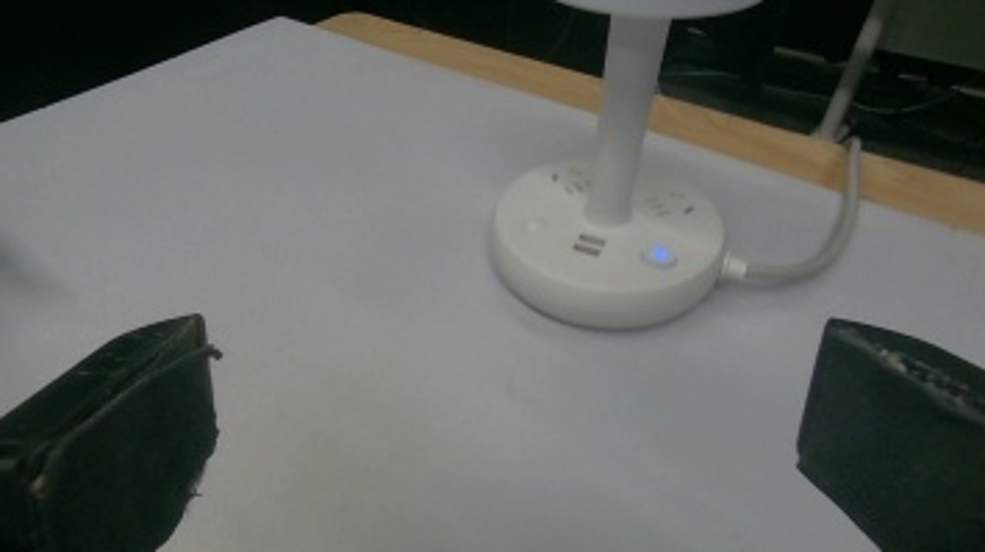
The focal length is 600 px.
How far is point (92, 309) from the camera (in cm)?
31.6
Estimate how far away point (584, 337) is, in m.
0.289
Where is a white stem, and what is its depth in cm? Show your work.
Location: (636, 34)
Edges: (600, 118), (644, 124)
Size in the image = √((644 - 600)² + (124 - 118)²) = 44 px
True size ≈ 1.9 cm
Distance = focal length × true size / size in the image = 600 × 1.9 / 44 = 25.9 cm
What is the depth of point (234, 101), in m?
0.482
